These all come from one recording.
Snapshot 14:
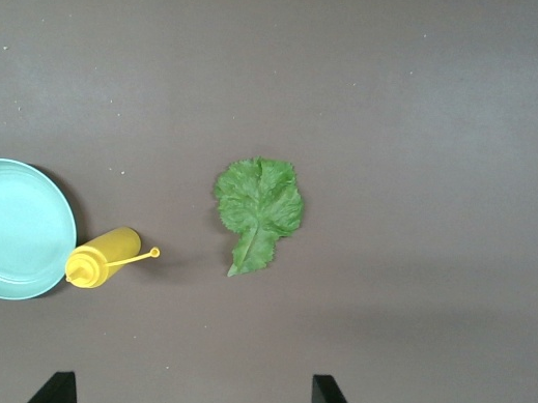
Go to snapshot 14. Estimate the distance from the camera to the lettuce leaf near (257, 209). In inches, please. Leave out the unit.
21.2
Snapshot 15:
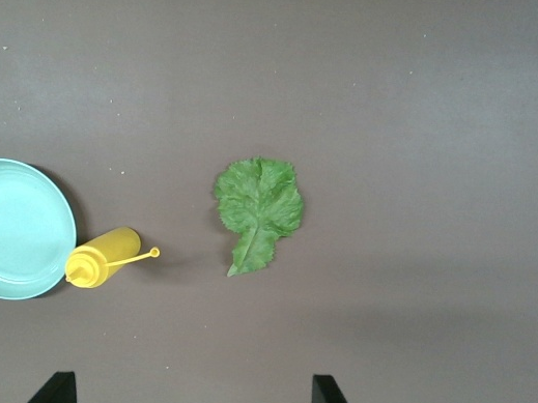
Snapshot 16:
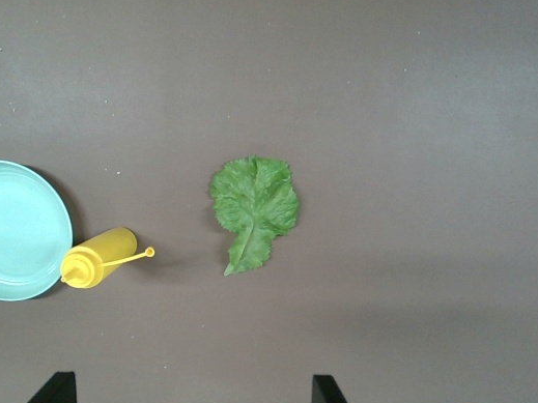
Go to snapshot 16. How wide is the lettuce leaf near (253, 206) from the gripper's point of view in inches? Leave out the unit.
4.4
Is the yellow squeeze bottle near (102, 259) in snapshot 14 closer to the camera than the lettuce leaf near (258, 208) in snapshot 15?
Yes
